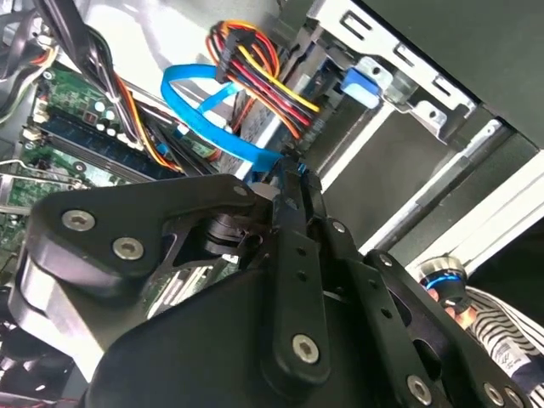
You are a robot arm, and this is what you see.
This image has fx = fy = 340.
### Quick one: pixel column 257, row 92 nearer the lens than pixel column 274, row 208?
no

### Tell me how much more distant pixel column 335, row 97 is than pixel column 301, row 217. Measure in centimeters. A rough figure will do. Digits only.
3

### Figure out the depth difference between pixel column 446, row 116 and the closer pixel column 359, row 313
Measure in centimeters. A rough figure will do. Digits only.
7

